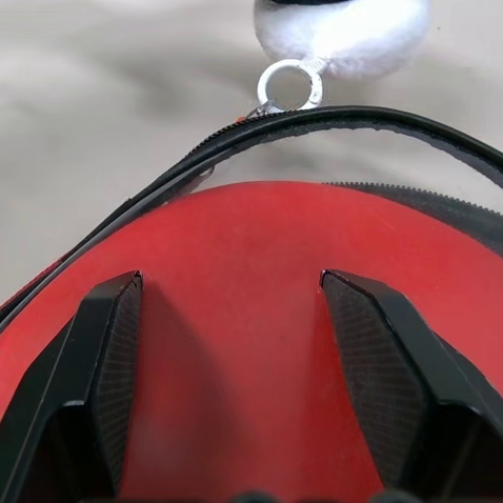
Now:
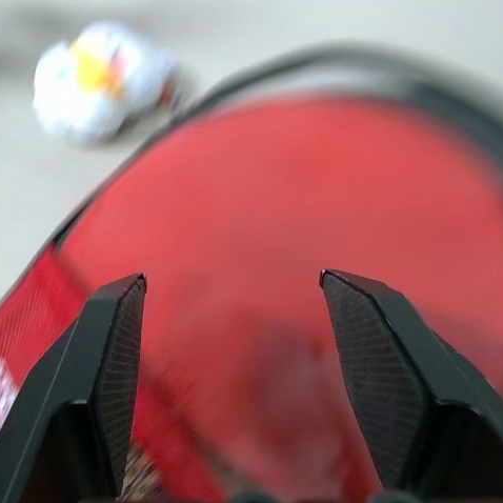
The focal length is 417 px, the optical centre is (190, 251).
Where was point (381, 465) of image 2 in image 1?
on the gripper
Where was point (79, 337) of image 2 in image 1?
on the gripper
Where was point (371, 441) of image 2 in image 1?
on the gripper
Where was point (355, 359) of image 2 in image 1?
on the gripper
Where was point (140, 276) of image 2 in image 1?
on the gripper
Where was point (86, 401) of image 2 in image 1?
on the gripper
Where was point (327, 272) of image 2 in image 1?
on the gripper
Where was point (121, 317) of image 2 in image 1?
on the gripper
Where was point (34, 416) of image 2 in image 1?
on the gripper
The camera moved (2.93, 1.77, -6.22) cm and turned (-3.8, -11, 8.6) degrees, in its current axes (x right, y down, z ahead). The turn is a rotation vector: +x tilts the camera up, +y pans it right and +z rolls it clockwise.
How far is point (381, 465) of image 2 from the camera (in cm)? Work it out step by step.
Same point in image 1: it moves with the camera, so can't triangulate
Depth by eye ~ 7.3 cm
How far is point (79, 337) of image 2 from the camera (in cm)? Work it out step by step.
Same point in image 1: it moves with the camera, so can't triangulate
Depth by eye ~ 7.1 cm
